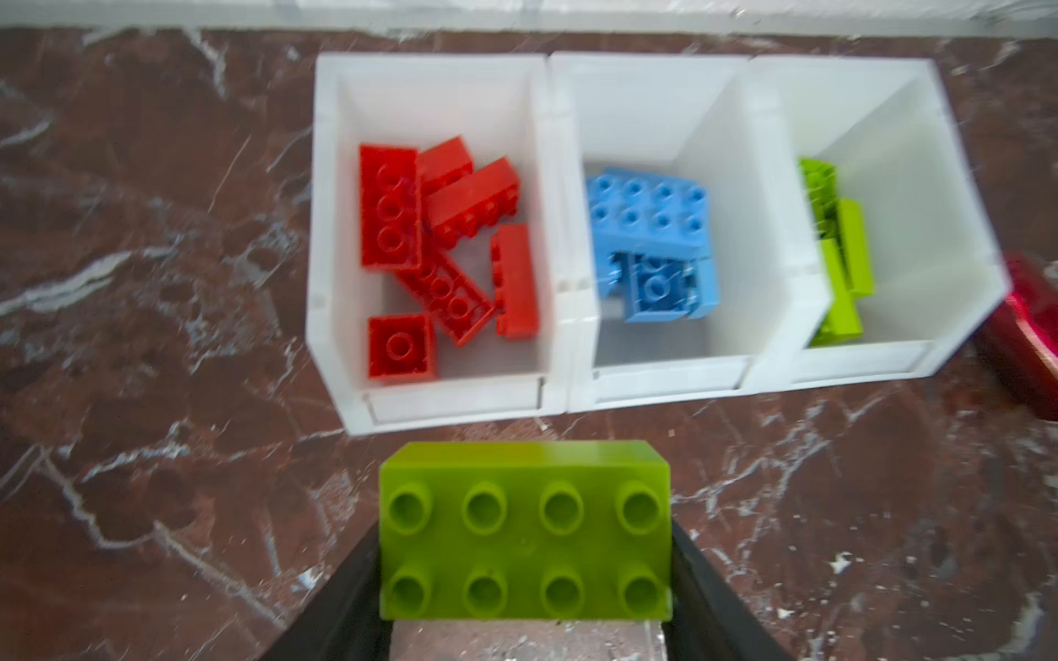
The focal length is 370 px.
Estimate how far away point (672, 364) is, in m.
0.210
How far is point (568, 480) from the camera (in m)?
0.078
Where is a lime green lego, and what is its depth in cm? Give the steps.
Location: (523, 531)
Edges: (379, 531), (670, 531)
Size in pixels = 670 - 379 = 291 px
True size ≈ 6.2 cm
Distance from the camera = focal length · true size / size in pixels = 370 · 6.2 / 291 = 7.9 cm
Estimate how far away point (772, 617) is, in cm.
23.1
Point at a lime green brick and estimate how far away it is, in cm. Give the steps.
Location: (850, 214)
Edges: (847, 199), (861, 297)
Size in pixels = √((861 - 847)² + (297 - 199)²) = 99 px
True size ≈ 6.6 cm
Distance from the camera = focal length · true size / size in pixels = 370 · 6.6 / 99 = 24.7 cm
